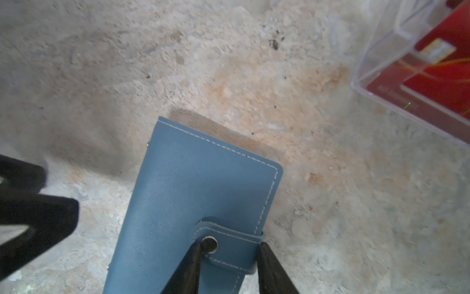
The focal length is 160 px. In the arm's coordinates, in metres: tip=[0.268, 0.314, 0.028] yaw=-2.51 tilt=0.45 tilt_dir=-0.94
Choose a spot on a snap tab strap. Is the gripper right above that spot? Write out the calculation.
Snap tab strap: pixel (229, 239)
Spot straight below the gripper: (224, 253)
Error right in the image: about 0.003 m
Error up in the image: about 0.009 m
Image right, in the arm's axes = (cos(yaw), sin(yaw)) = (cos(-2.51), sin(-2.51)) = (-0.807, -0.590)
Image up, in the arm's axes = (-sin(yaw), cos(yaw)) = (0.590, -0.807)
Move = error right * image right + error up * image up = 0.003 * (-0.807, -0.590) + 0.009 * (0.590, -0.807) = (0.003, -0.009) m
Target = tip + move = (0.268, 0.314) + (0.003, -0.009) = (0.271, 0.305) m
Length of the move = sqrt(0.003^2 + (-0.009)^2) = 0.009 m
Lined up (within 0.02 m)? 0.009 < 0.02, so yes
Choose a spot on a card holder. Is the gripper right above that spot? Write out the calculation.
Card holder: pixel (203, 183)
Spot straight below the gripper: (224, 253)
Error right in the image: about -0.011 m
Error up in the image: about 0.037 m
Image right, in the arm's axes = (cos(yaw), sin(yaw)) = (cos(-2.51), sin(-2.51)) = (-0.807, -0.590)
Image up, in the arm's axes = (-sin(yaw), cos(yaw)) = (0.590, -0.807)
Move = error right * image right + error up * image up = -0.011 * (-0.807, -0.590) + 0.037 * (0.590, -0.807) = (0.031, -0.023) m
Target = tip + move = (0.268, 0.314) + (0.031, -0.023) = (0.299, 0.291) m
Length of the move = sqrt(0.031^2 + (-0.023)^2) = 0.039 m
Lined up (within 0.02 m)? 0.039 >= 0.02, so no
